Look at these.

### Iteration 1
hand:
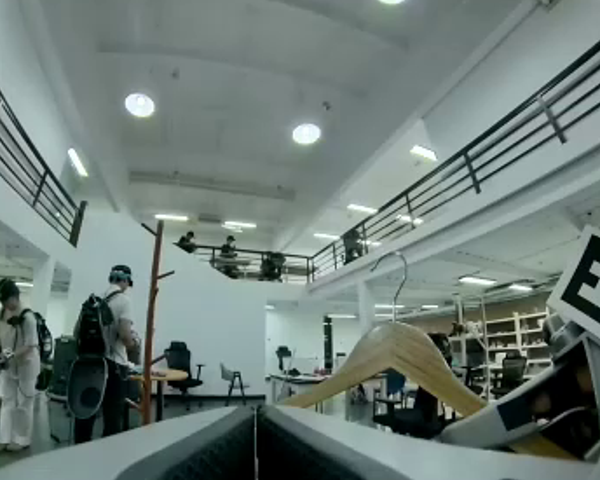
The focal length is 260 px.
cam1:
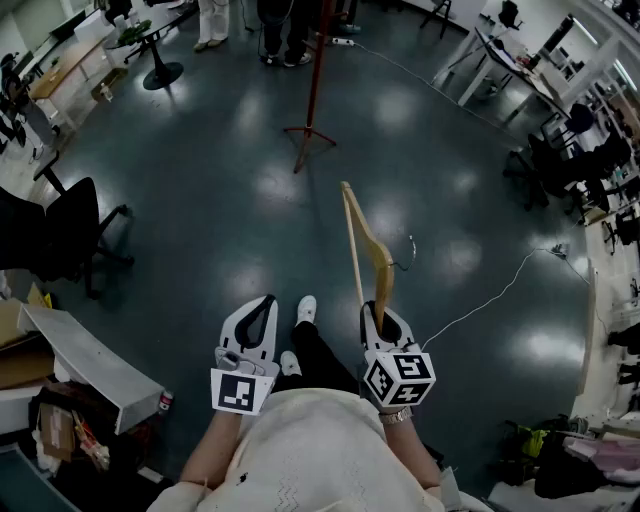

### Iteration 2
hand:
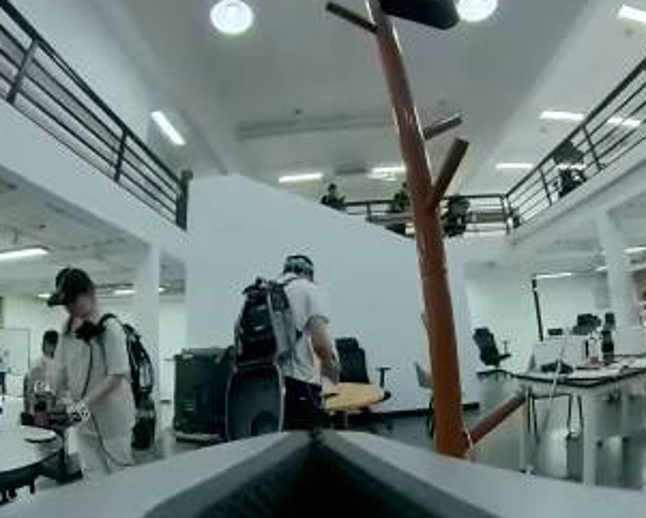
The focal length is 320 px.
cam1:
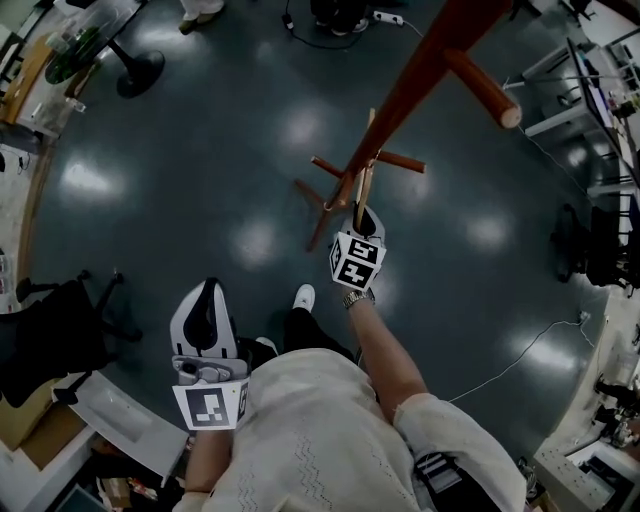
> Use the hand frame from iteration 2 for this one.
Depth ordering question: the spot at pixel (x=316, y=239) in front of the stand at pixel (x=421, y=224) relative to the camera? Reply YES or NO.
NO
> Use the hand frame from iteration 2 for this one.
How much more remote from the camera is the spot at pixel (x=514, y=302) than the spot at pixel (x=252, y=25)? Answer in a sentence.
From the viewpoint, the spot at pixel (x=514, y=302) is farther than the spot at pixel (x=252, y=25) by approximately 236 centimetres.
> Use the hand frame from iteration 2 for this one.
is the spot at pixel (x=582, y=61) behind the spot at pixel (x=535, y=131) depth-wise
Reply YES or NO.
NO
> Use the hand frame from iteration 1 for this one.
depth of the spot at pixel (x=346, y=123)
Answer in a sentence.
Relative to the camera, the spot at pixel (x=346, y=123) sits at a depth of 552 centimetres.
